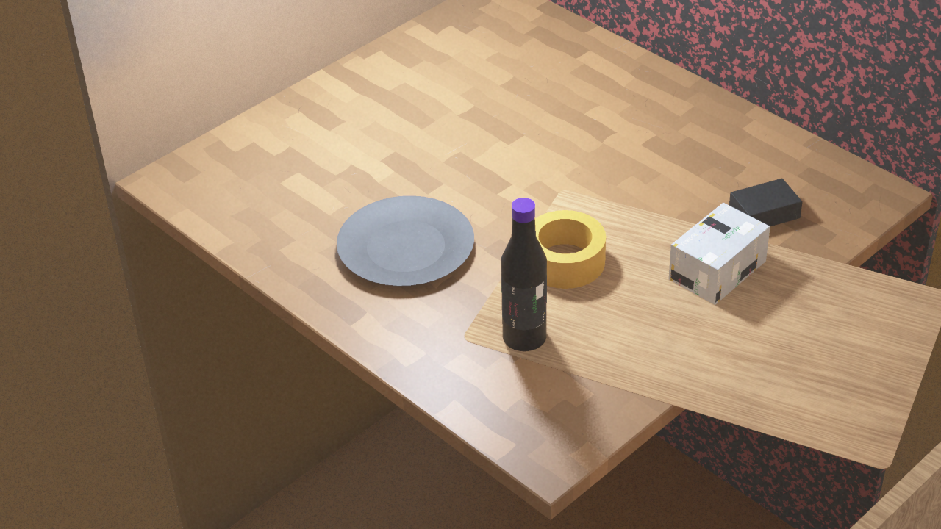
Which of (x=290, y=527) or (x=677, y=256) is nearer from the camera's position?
(x=677, y=256)

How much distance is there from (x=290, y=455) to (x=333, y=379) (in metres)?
0.172

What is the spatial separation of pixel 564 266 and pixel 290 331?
0.865m

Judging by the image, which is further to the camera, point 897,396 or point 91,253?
point 91,253

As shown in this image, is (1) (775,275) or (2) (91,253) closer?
(1) (775,275)

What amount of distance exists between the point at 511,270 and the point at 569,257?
178mm

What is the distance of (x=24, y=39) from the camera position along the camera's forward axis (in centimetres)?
438.9

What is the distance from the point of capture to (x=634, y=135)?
250.7 centimetres

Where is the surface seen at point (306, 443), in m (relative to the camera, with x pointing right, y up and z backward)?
(-0.323, -0.352, -3.142)

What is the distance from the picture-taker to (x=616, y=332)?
2.177 metres

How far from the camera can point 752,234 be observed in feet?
7.282

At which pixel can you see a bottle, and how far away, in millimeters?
(523, 282), 2072 millimeters

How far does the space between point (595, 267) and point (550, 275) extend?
6.5cm

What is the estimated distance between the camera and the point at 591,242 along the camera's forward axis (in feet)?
7.364

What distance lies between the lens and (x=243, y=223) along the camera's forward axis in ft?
7.786

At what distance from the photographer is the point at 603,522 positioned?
307.3 centimetres

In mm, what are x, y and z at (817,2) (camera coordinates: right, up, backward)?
(511, 387, -2359)

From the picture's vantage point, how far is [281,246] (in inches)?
91.81
